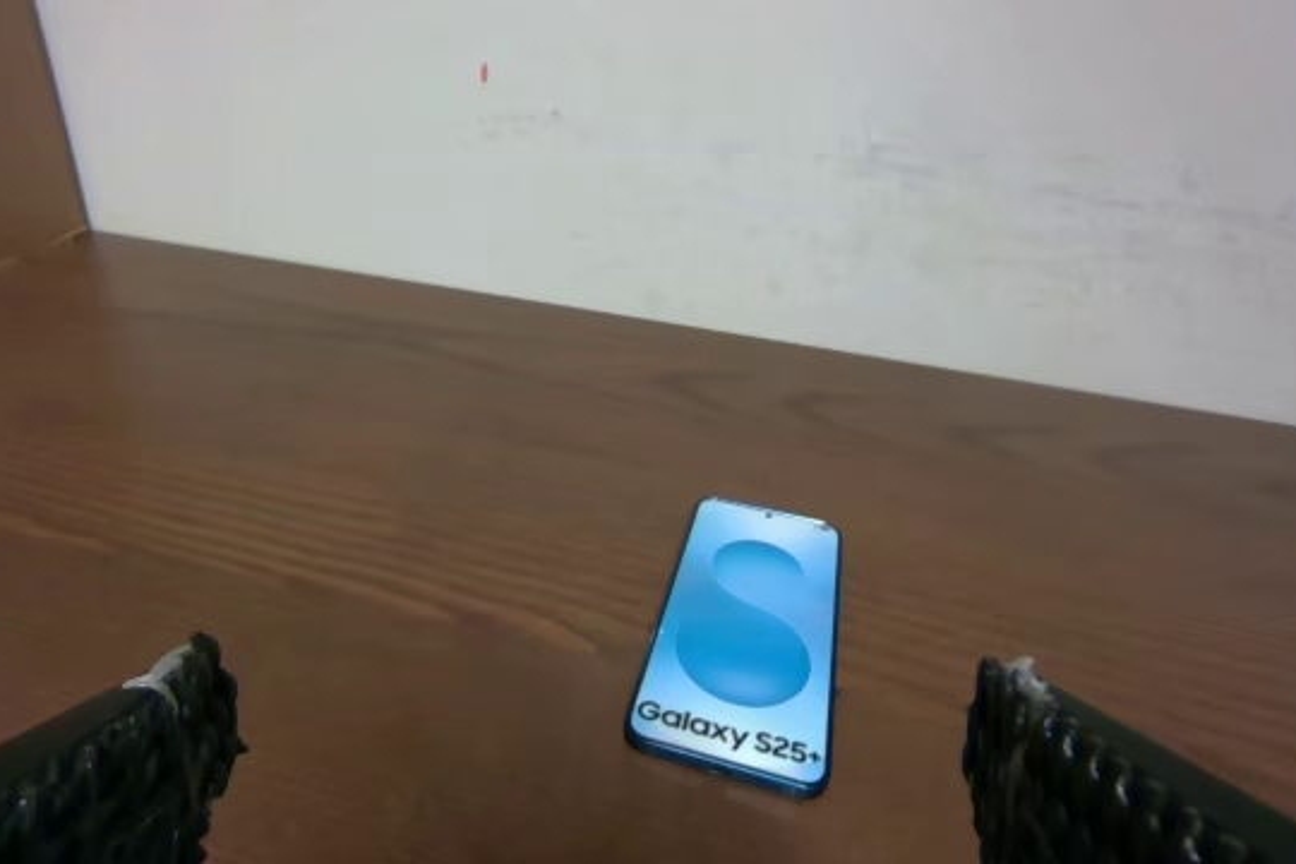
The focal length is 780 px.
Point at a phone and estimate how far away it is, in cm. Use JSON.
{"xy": [738, 675], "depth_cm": 30.8}
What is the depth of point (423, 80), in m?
0.561
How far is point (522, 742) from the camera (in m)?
0.282
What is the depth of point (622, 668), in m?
0.316
